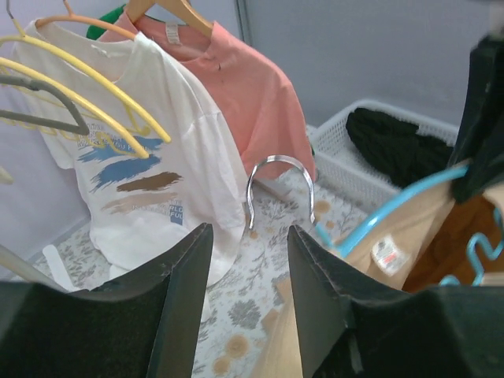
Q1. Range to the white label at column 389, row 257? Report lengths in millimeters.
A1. The range from the camera to the white label at column 389, row 257 is 261 mm.

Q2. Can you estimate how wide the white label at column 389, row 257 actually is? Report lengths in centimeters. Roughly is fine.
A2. A grasp on the white label at column 389, row 257 requires a jaw opening of about 3 cm.

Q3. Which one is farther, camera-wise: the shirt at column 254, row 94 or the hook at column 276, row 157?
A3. Of the shirt at column 254, row 94 and the hook at column 276, row 157, the more distant from the viewpoint is the hook.

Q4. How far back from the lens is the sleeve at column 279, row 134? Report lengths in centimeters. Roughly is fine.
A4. Relative to the camera, the sleeve at column 279, row 134 sits at a depth of 58 cm.

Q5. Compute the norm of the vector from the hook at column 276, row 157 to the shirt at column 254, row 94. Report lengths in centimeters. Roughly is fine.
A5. The vector from the hook at column 276, row 157 to the shirt at column 254, row 94 has a length of 14 cm.

